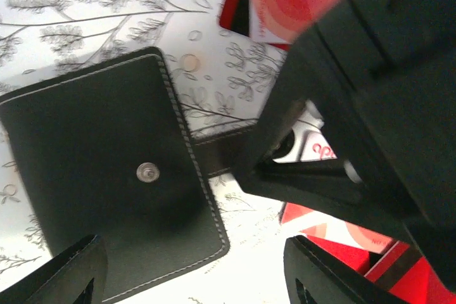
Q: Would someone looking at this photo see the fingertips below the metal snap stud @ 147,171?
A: Yes
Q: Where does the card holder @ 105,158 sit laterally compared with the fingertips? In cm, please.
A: Left by 4.1 centimetres
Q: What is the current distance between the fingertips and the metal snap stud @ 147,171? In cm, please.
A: ~4.5 centimetres
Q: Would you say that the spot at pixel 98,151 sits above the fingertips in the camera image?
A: Yes
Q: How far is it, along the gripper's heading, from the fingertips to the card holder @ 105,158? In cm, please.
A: ~3.8 centimetres
